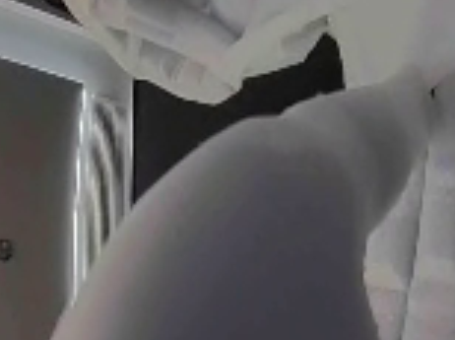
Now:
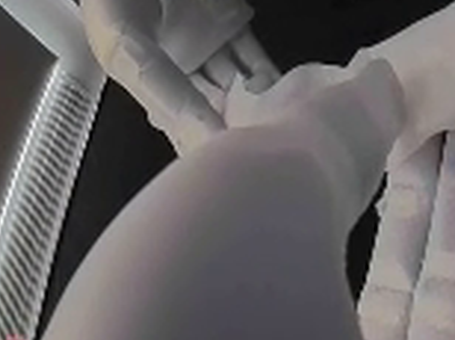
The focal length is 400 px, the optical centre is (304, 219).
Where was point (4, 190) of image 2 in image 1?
[68, 224]
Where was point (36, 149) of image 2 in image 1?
[87, 173]
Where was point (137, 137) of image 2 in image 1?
[177, 117]
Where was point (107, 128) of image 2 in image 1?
[147, 124]
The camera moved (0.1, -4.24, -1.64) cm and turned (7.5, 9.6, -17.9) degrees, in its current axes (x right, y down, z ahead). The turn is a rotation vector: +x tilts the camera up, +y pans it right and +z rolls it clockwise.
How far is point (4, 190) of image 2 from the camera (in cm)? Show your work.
Match in image 1: (68, 224)
Lens distortion: too large to triangulate
Depth by eye ≈ 111.1 cm
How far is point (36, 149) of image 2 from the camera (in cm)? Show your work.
Match in image 1: (87, 173)
Lens distortion: too large to triangulate
Depth by eye ≈ 121.9 cm
